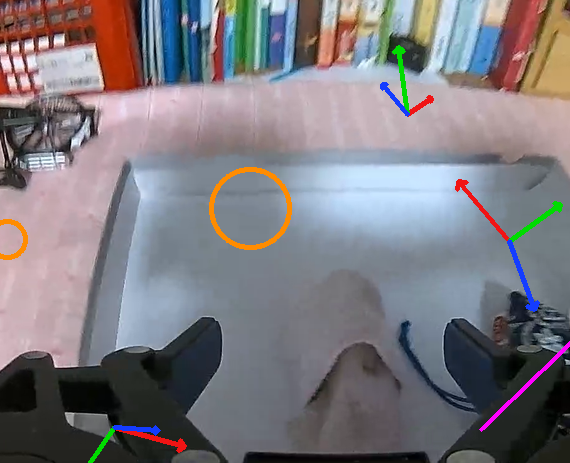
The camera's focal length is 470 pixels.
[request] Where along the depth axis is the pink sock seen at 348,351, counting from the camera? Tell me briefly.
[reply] About 17.9 cm from the camera.
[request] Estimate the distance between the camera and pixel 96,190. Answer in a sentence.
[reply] I'd estimate 30.5 cm.
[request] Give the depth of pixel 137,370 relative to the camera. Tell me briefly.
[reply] Approximately 9.1 cm.
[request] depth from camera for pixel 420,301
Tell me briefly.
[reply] Roughly 25.5 cm from the viewpoint.
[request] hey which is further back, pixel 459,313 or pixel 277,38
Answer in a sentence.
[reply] Pixel 277,38 is the farther one.
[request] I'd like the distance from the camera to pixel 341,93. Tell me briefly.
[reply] 39.1 cm from the camera.
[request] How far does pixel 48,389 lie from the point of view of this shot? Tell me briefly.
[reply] Somewhere near 8.0 cm.
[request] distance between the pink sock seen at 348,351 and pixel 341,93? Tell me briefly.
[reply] Roughly 27.1 cm.
